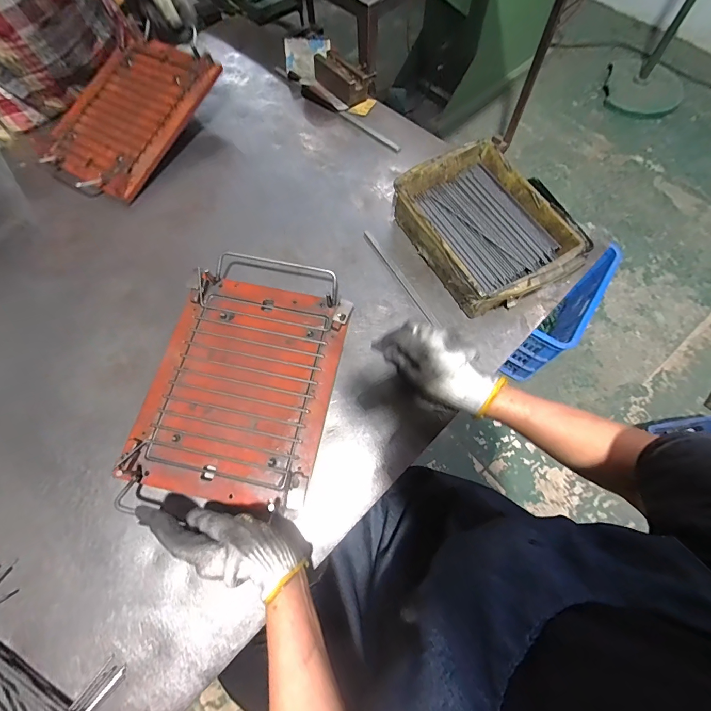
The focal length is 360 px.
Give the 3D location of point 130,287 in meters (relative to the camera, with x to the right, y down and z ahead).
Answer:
(-0.356, -0.108, 0.572)

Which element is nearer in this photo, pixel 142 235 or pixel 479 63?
pixel 142 235

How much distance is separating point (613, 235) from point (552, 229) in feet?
3.625

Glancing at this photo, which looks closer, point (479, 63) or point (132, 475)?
point (132, 475)

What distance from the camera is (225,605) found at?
0.420 meters

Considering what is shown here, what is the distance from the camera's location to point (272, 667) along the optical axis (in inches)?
12.98

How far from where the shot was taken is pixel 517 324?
0.531 m

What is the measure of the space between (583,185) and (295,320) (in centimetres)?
164.2

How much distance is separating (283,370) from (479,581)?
335mm

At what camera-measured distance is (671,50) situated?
1531 mm

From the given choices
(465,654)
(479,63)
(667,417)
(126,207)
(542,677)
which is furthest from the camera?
(479,63)

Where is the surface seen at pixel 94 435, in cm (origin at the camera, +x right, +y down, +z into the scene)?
(-35.2, 10.8, 48.7)

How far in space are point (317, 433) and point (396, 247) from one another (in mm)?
321

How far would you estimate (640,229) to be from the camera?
146.1 cm

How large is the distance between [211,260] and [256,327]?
0.485 feet

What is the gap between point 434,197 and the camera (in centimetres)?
57.8

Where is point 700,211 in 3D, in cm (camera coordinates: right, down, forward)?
(131.6, -55.0, 137.7)

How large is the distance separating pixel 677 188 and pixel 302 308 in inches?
71.70

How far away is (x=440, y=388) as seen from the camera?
1.394 feet

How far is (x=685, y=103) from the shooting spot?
1.576 meters

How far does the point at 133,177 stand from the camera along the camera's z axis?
24.56 inches

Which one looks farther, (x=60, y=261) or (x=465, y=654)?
(x=60, y=261)

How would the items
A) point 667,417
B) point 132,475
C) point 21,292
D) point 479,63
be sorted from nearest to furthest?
point 132,475 < point 21,292 < point 667,417 < point 479,63
